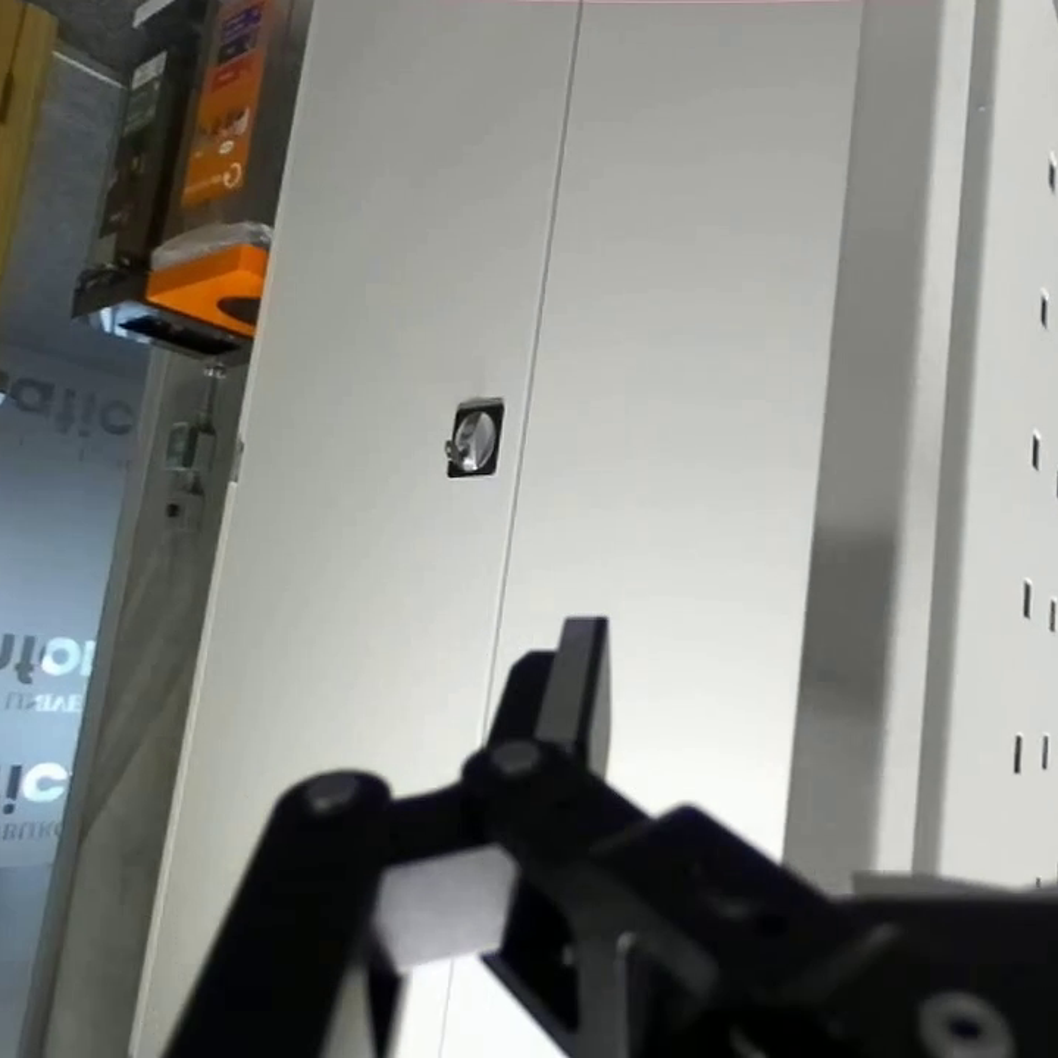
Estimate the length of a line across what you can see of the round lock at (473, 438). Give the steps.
Actual span ≈ 9.7 cm
Endpoints: (469, 477), (478, 398)
Span in pixels = √((478 - 469)² + (477 - 398)²) = 80 px
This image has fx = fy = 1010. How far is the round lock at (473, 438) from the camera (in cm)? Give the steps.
Depth = focal length · actual span / span in pixels = 1010 · 9.7 / 80 = 122.5 cm
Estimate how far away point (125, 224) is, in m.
1.893
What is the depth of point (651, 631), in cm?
99.1
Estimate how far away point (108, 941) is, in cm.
203.1
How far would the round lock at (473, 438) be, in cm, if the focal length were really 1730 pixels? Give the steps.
Depth = focal length · actual span / span in pixels = 1730 · 9.7 / 80 = 209.8 cm
